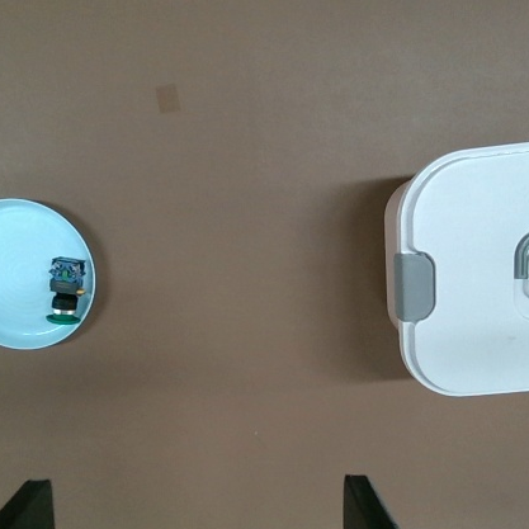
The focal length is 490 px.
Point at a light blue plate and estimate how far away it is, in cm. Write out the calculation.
Pixel: (1, 249)
Opposite edges: (18, 199), (18, 348)
Size in the image = 348 - 199 = 149 px
Physical size ≈ 18.4 cm
Depth = focal length · physical size / size in the image = 490 · 18.4 / 149 = 60.5 cm
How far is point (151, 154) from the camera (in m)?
0.582
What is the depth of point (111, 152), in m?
0.581
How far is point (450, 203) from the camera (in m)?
0.445
